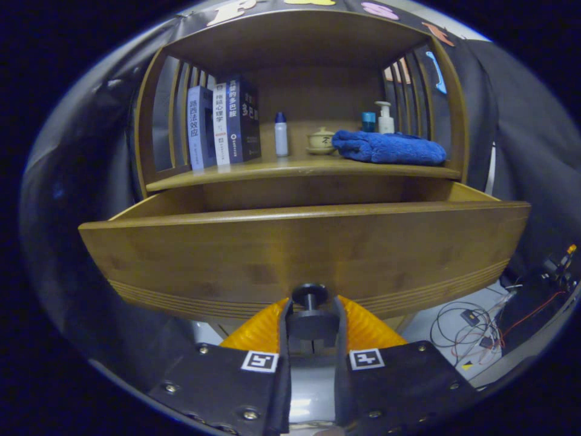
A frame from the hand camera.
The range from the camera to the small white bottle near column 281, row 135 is 46.2 centimeters.
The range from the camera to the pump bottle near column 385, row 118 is 42.4 centimeters.
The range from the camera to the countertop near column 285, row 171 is 25.4 centimeters.
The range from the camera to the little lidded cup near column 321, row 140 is 44.4 centimeters.
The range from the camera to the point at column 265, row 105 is 51.5 centimeters.
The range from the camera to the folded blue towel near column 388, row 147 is 24.8 centimeters.
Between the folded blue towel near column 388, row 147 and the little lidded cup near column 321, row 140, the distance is 22.9 centimeters.
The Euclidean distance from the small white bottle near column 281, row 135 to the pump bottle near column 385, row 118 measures 28.4 centimeters.
